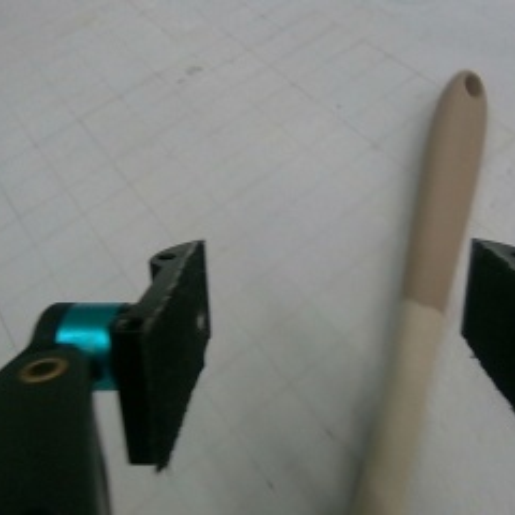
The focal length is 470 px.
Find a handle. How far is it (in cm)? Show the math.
Location: (438, 234)
Edge pixels: (402, 290), (448, 300)
Span in pixels = √((448 - 402)² + (300 - 290)²) = 47 px
Physical span ≈ 1.7 cm
Distance from the camera = focal length × physical span / span in pixels = 470 × 1.7 / 47 = 17.0 cm
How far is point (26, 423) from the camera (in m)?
0.056
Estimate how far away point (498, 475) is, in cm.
13.6
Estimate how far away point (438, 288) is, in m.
0.168
